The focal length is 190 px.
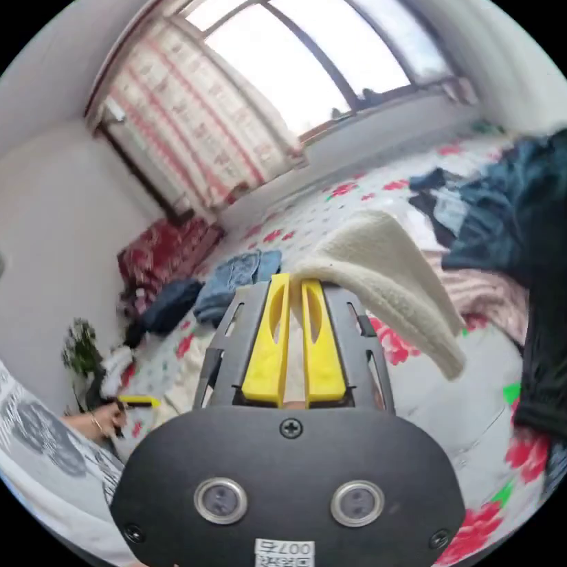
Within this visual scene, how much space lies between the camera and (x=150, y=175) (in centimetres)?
155.6

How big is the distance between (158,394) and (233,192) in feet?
5.924

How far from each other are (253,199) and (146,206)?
1437 millimetres

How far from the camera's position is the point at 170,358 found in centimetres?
80.2

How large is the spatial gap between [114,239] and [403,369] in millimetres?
2582

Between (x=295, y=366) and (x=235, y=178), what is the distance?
180.7cm

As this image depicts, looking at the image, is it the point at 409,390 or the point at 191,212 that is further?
the point at 191,212

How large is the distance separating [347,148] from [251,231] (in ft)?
3.572

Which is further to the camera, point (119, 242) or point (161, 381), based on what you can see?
point (119, 242)

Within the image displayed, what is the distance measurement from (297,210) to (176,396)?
132.9cm

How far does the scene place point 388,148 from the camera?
120.8 centimetres

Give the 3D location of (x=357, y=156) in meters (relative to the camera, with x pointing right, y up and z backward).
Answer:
(0.614, 1.054, -1.332)

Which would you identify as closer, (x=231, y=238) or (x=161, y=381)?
(x=161, y=381)

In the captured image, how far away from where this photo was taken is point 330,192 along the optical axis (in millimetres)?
1270

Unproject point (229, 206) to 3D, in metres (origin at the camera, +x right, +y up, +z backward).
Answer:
(-0.593, 0.846, -1.980)

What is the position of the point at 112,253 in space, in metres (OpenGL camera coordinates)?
(-1.871, 0.313, -1.598)

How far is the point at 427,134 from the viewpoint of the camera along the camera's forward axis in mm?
1004

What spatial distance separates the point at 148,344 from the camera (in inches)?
42.36

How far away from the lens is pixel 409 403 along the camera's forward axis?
10.12 inches

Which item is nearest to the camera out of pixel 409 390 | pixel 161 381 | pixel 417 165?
pixel 409 390

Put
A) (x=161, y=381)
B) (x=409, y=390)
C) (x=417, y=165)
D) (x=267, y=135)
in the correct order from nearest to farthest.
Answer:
(x=409, y=390)
(x=161, y=381)
(x=417, y=165)
(x=267, y=135)

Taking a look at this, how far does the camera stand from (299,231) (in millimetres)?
1052

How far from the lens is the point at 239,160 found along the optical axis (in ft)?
4.986
